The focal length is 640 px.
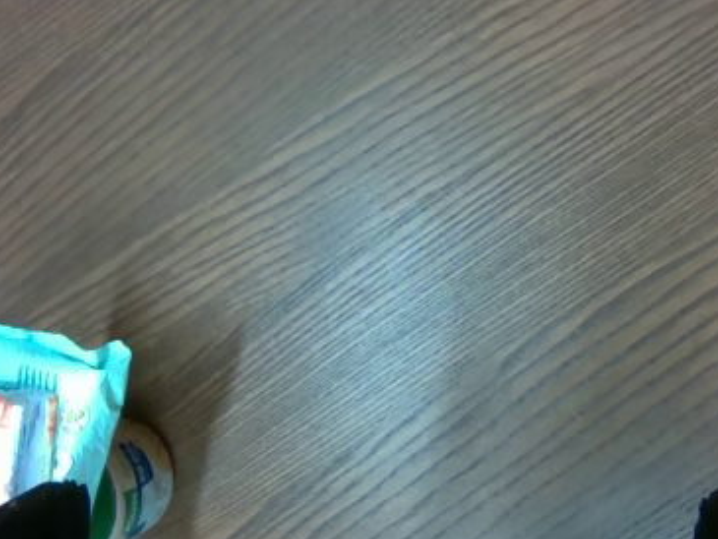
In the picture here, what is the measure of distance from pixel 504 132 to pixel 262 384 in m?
0.188

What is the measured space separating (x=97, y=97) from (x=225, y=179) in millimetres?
96

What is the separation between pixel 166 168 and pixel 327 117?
0.321 ft

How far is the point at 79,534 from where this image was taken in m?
0.097

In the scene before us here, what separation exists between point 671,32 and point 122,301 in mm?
333

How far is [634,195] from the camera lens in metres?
0.322

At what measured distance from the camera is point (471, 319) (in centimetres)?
33.2

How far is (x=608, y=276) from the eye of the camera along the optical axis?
0.321 meters

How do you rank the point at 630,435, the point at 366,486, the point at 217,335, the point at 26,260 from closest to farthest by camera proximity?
the point at 630,435 < the point at 366,486 < the point at 217,335 < the point at 26,260

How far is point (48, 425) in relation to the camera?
24.5cm

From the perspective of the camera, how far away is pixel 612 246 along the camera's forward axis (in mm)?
321

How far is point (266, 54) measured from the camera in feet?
1.207

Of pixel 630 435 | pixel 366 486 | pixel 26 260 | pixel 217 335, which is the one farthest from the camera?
pixel 26 260

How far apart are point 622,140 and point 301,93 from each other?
175mm

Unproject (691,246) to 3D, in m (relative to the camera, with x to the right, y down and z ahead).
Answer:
(0.169, -0.011, 0.314)

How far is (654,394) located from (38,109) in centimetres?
38.3

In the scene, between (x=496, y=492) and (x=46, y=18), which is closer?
(x=496, y=492)

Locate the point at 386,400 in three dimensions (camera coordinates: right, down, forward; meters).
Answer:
(0.015, 0.069, 0.337)

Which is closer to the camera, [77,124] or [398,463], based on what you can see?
[398,463]

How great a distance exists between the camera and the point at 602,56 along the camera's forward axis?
0.331 m

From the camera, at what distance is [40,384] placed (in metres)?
0.252

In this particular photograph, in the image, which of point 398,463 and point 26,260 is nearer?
point 398,463

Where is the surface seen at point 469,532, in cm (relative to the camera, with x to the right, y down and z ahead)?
(5.7, 13.6, 32.3)
